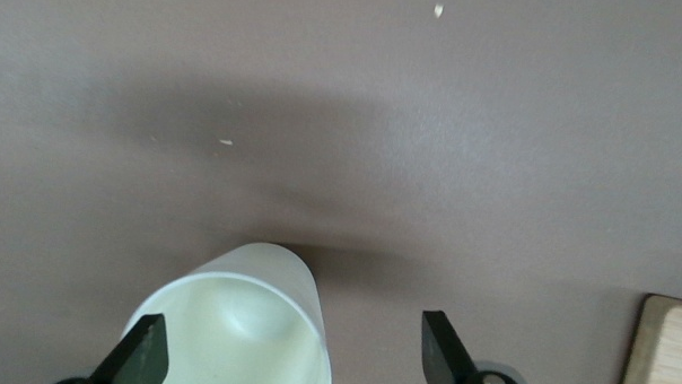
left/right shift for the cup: 29 mm left
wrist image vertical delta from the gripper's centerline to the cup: 42 mm down
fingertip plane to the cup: 63 mm
